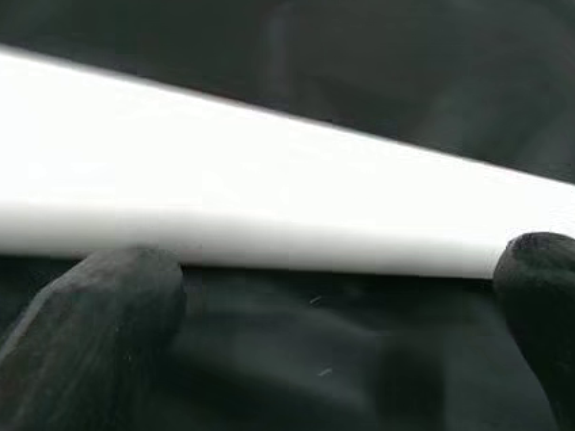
[request] What's nearer the camera in this picture, point [76, 283] or the leg at [289, 202]?
[reply] point [76, 283]
[request] For this image, determine the depth of point [190, 205]. I need it in millimeters. Leave out the unit.
[reply] 110
[request] is point [231, 389] behind point [422, 304] depth-wise
[reply] No
[request] Does point [137, 346] or point [289, 254] sit farther from the camera?
[reply] point [289, 254]
[request] please estimate depth for point [213, 296]
I need it in millimeters. Leave out the unit.
[reply] 122
